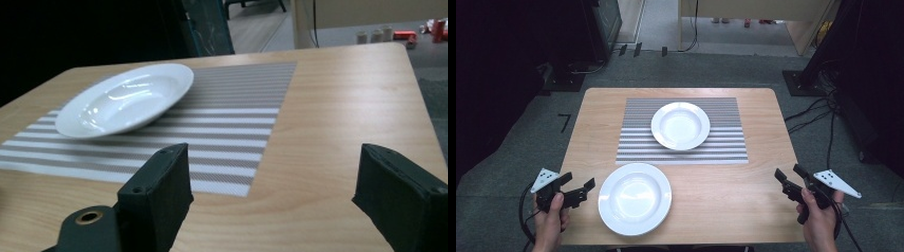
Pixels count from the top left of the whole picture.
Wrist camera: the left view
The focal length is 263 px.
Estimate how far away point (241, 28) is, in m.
2.936
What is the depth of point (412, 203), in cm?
6.8
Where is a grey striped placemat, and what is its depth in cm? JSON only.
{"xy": [209, 127], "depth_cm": 35.2}
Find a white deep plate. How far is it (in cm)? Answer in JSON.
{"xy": [126, 98], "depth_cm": 45.3}
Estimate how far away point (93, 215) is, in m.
0.064
